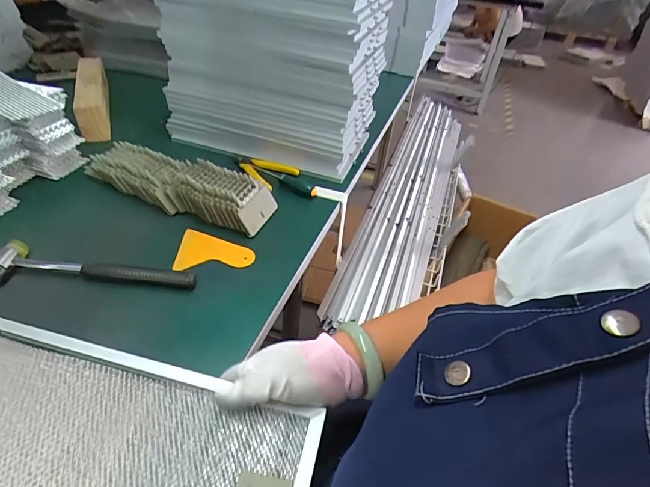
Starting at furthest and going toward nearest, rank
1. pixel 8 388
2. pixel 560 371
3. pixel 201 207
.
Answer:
1. pixel 201 207
2. pixel 8 388
3. pixel 560 371

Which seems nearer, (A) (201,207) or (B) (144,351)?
(B) (144,351)

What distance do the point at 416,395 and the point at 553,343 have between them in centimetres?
7.4

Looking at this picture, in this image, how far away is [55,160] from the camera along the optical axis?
0.625 m

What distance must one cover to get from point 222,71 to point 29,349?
0.526 meters

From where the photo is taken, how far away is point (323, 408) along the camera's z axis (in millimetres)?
357

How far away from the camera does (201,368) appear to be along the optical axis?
488 mm

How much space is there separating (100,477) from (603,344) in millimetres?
346

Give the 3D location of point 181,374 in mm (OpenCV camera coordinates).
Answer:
(-129, 118, 371)

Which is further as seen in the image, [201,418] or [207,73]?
[207,73]

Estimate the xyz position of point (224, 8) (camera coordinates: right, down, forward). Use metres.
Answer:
(-0.172, -0.403, 0.704)

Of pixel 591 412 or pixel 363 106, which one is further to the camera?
pixel 363 106

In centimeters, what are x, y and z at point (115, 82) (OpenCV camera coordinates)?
(-46.2, -35.7, 90.5)

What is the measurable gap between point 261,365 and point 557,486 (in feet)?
0.823

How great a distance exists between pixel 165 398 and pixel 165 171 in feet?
1.201

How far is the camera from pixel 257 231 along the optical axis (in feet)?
1.904

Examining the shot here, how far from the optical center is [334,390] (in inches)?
14.10

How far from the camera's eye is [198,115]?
29.14 inches

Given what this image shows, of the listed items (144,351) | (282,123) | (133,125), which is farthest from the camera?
(133,125)

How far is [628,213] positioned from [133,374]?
0.393 metres

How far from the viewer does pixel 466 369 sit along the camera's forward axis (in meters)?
0.231

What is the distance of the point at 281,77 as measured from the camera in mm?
664

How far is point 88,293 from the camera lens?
486 millimetres
